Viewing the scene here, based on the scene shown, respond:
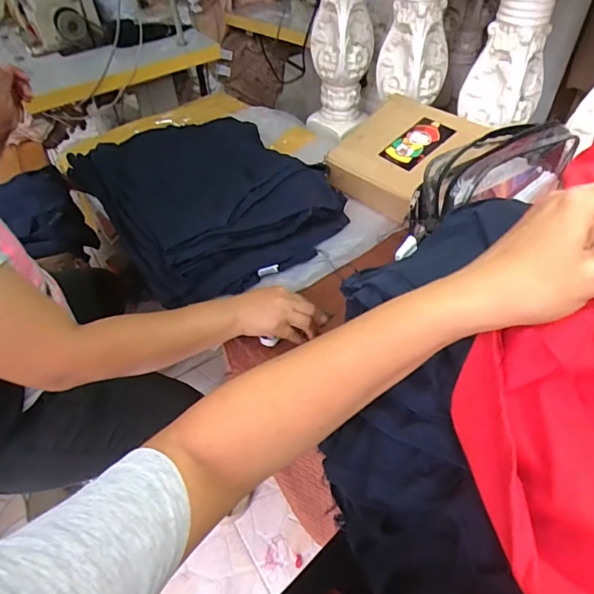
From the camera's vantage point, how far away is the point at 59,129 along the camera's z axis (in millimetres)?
1597

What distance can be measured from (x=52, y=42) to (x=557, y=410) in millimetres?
1576

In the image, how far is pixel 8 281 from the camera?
1.624 ft

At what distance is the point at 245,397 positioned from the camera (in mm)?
310

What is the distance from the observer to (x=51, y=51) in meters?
1.333

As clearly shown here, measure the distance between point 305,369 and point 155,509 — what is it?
0.123 m

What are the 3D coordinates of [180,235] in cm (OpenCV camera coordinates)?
(-19.1, -10.1, 73.6)

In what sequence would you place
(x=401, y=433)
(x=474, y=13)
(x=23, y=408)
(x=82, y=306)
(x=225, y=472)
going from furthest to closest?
(x=474, y=13) > (x=82, y=306) > (x=23, y=408) > (x=401, y=433) > (x=225, y=472)

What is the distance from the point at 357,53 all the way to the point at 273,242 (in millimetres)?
572

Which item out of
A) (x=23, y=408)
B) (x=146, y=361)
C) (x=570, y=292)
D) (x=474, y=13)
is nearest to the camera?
(x=570, y=292)

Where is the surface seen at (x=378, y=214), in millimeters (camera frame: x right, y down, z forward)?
(152, -154, 837)

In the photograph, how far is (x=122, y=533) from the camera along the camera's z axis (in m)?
0.242

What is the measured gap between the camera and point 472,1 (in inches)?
48.35

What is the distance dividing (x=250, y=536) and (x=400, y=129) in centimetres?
97.9

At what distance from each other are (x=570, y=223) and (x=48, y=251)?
1131 millimetres

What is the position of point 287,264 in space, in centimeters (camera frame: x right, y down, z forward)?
(-1.7, -5.5, 75.3)

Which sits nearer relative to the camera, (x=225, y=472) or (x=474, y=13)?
(x=225, y=472)

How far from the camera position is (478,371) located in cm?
32.7

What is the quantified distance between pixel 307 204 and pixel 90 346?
0.411 meters

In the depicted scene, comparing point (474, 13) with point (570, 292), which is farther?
point (474, 13)

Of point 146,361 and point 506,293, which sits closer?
point 506,293

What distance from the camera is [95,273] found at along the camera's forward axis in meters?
1.050

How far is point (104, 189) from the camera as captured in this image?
2.766ft
